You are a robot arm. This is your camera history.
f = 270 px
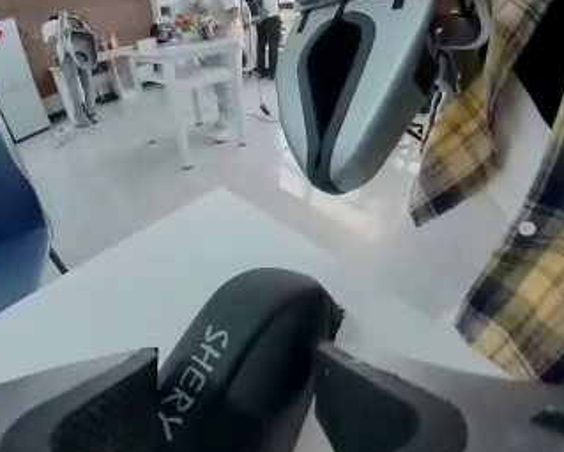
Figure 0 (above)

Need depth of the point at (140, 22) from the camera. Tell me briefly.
Approximately 9.6 feet.
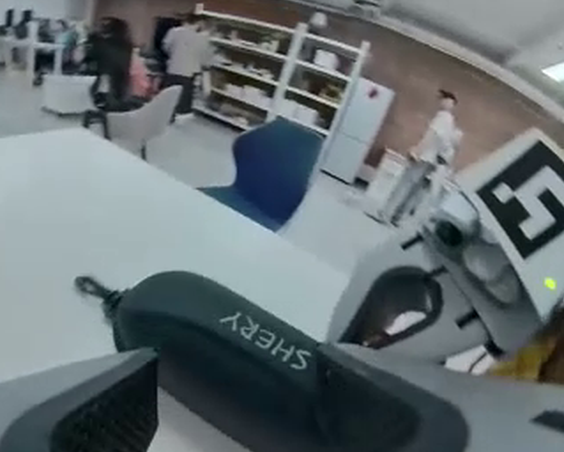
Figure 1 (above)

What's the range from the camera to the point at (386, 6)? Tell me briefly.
Somewhere near 10.1 feet.
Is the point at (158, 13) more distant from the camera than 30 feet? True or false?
False
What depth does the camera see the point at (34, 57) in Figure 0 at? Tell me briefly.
Maybe 7.2 feet.
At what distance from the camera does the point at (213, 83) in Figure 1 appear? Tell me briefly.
Around 13.9 feet.
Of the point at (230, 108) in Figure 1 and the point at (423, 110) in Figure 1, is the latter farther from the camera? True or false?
False
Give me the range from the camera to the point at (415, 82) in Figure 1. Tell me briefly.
Around 11.7 feet.
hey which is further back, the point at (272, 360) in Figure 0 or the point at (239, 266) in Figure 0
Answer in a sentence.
The more distant is the point at (239, 266) in Figure 0.
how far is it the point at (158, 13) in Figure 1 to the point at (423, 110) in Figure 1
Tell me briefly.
Looks like 16.8 feet.
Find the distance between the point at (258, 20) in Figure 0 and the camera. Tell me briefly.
9.5 feet from the camera.
